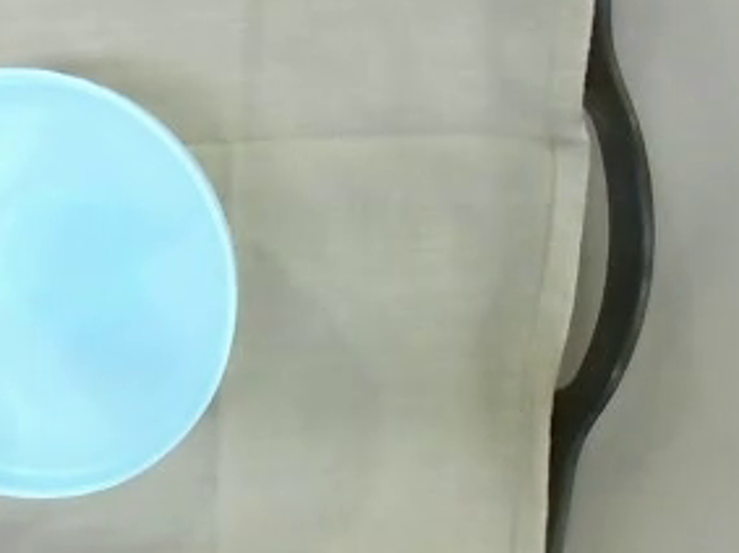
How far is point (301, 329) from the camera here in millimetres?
284

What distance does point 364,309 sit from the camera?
0.284 metres

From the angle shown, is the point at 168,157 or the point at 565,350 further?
the point at 565,350

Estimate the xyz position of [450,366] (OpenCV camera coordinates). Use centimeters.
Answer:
(2.5, 2.7, 28.7)

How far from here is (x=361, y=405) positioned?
0.289m

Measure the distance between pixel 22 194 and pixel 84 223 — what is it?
0.059 ft

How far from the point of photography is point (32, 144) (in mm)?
223

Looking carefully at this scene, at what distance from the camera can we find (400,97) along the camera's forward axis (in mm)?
272

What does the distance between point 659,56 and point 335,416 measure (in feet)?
0.491

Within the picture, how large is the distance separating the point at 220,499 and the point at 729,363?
173 millimetres

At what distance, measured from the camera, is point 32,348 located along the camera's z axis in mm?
235

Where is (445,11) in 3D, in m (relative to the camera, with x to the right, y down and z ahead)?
(0.023, -0.076, 0.266)

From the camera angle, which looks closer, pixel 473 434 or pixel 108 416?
pixel 108 416

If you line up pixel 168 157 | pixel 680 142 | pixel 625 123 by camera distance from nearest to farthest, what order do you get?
pixel 168 157, pixel 625 123, pixel 680 142

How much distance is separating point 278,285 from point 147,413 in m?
0.063

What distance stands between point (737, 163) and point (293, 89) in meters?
0.141

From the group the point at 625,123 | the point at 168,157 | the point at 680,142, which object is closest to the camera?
the point at 168,157

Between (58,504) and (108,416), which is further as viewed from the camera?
(58,504)

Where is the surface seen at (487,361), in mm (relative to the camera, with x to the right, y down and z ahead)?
(36, 25, 286)

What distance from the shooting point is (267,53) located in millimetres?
268

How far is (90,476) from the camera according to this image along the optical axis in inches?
9.37

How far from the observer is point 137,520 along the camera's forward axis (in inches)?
11.49
